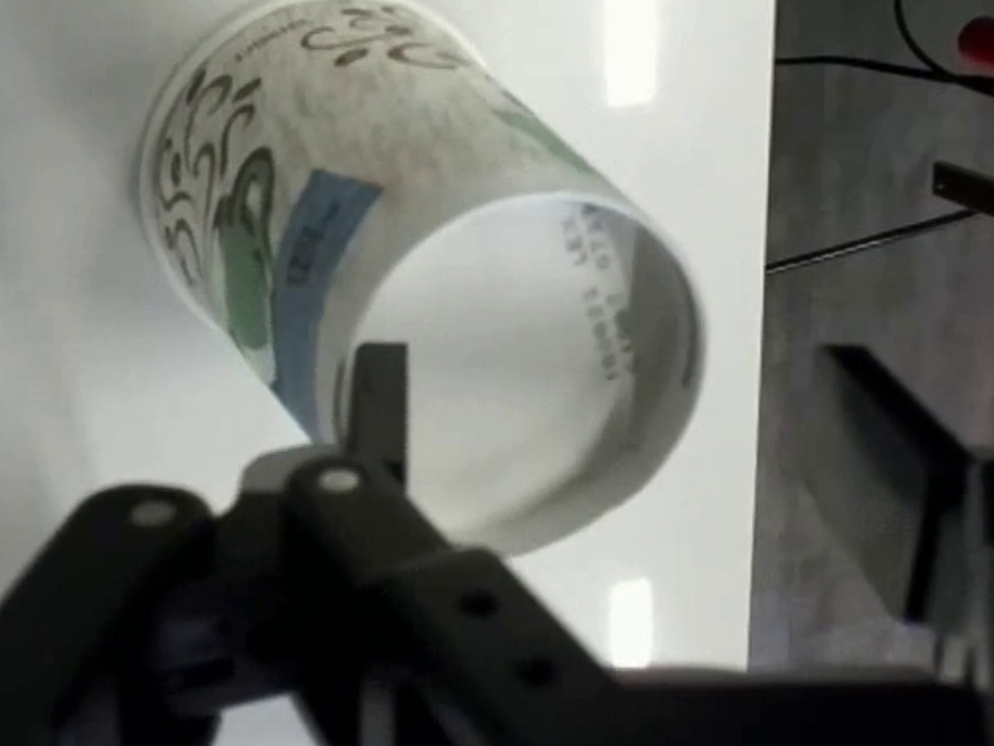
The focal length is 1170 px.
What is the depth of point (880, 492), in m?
0.143
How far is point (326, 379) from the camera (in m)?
0.169
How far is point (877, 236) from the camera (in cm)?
132.7
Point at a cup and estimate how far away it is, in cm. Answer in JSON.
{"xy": [374, 209], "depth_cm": 17.6}
